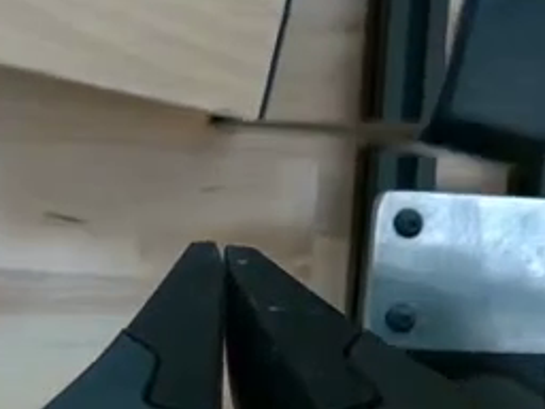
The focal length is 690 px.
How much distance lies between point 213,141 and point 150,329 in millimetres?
164

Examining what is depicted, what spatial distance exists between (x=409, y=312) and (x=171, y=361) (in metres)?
0.174

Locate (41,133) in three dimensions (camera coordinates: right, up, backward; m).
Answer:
(-0.078, 0.024, -0.224)

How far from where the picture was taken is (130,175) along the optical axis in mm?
231

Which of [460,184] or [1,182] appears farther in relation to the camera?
[460,184]

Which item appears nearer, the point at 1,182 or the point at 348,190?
the point at 1,182

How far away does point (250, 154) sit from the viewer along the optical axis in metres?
0.238

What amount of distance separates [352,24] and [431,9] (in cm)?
2.6

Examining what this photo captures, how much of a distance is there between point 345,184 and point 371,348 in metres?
0.173

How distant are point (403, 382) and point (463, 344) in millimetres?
171

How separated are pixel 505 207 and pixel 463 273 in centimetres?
2.5

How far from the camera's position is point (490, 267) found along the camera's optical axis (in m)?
0.236

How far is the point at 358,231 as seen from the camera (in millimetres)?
247

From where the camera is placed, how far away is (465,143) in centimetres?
23.9

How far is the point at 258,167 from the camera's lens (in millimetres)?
239

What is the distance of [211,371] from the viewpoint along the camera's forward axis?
2.68 inches

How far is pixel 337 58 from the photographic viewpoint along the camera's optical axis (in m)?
0.240

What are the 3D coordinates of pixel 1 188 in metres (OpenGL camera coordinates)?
(-0.092, 0.005, -0.224)

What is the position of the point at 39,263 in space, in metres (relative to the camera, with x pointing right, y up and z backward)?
(-0.080, -0.020, -0.229)

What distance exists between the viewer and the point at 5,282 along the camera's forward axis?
0.228 meters
